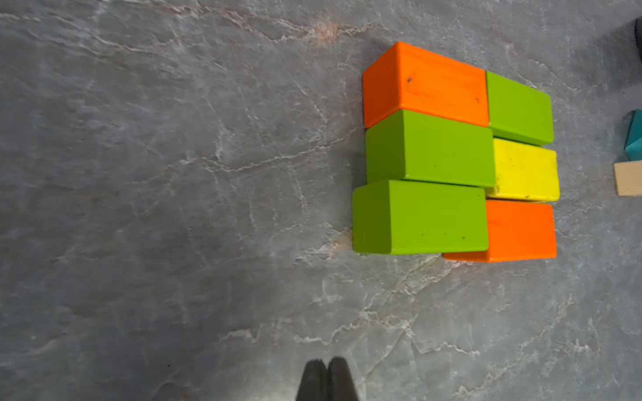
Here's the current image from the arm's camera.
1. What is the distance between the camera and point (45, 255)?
0.096 m, roughly.
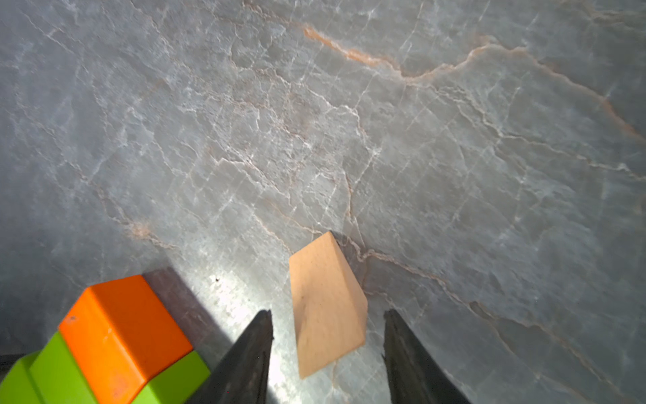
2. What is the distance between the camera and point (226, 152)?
0.147 m, roughly.
